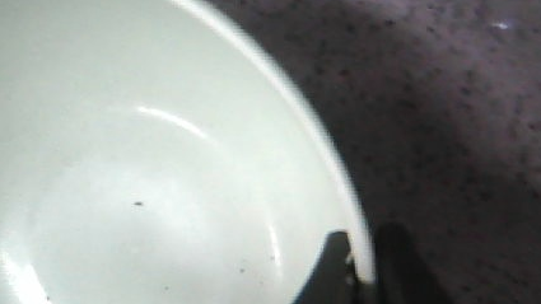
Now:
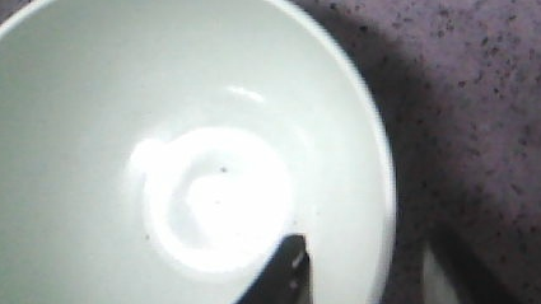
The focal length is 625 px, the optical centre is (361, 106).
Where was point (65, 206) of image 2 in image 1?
out of view
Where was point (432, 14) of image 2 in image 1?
out of view
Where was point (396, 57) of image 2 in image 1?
out of view
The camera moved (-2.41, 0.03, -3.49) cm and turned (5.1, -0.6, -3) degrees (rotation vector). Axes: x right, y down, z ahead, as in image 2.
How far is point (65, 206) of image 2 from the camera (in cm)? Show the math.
Match in image 1: out of view, so can't triangulate
Depth by eye ≈ 20.1 cm
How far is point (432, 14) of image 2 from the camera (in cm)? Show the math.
Match in image 1: out of view, so can't triangulate
Depth by eye ≈ 21.6 cm
